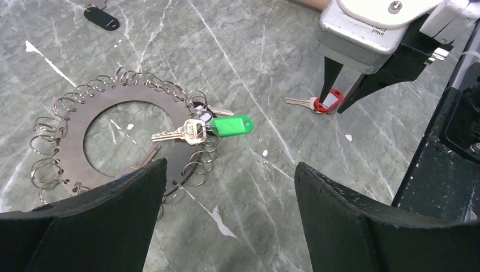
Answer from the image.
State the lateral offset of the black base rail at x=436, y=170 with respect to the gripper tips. Right by 23.4 centimeters
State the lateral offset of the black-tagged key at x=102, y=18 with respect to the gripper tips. Left by 17.5 centimeters
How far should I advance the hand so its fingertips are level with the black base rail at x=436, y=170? 6.9 centimeters
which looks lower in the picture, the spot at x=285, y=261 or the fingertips The spot at x=285, y=261
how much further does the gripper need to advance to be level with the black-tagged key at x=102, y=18 23.8 centimeters
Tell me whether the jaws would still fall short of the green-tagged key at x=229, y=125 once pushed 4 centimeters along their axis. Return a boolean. True
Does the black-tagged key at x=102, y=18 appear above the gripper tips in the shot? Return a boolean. True
